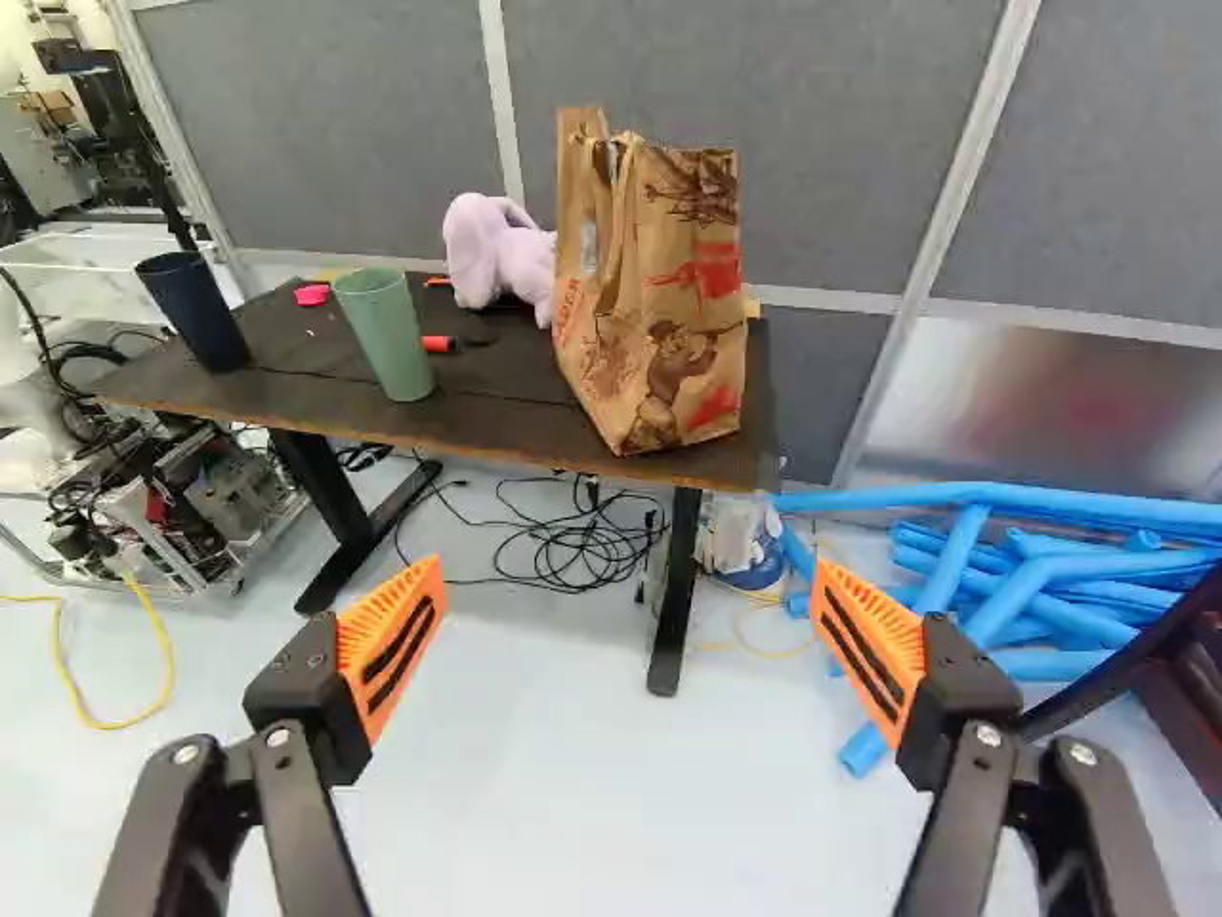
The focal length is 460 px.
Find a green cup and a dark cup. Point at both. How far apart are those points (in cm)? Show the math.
Green cup: at (375, 297), depth ≈ 56.1 cm
Dark cup: at (180, 281), depth ≈ 65.1 cm
Offset in the image plane ≈ 35.4 cm
Depth offset = 65.1 − 56.1 = 9.0 cm
Straight-line distance = √(offset in the image plane² + depth offset²) = √(35.4² + 9.0²) = 36.5 cm
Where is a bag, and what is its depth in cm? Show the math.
Position in the image: (646, 295)
Edge pixels: (649, 144), (649, 449)
Span in pixels = 449 − 144 = 305 px
True span ≈ 30.2 cm
Depth = focal length × true span ÷ span in pixels = 460 × 30.2 ÷ 305 = 45.5 cm
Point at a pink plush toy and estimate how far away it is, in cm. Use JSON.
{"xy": [499, 253], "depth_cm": 84.0}
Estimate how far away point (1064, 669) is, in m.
0.839
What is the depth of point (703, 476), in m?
0.553
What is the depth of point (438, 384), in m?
0.703
